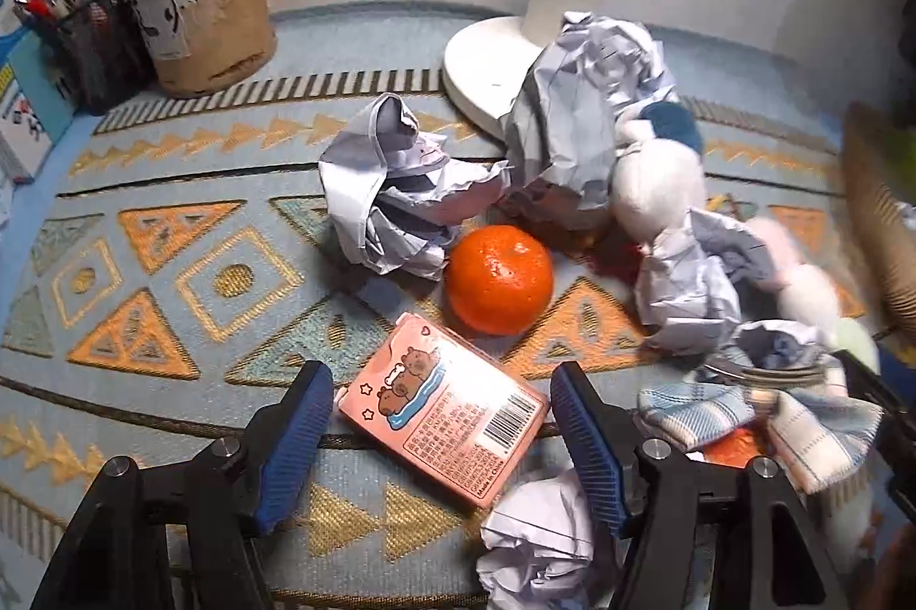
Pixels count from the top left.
(1) Please identify which of the pink card pack and the paper at pixel (534, 571) is nearest the camera.
Solution: The paper.
(2) How wide should I open the fingers to get around the tangerine?
Solution: 3.7 cm.
(3) the depth at the tangerine?
Solution: 13.0 cm.
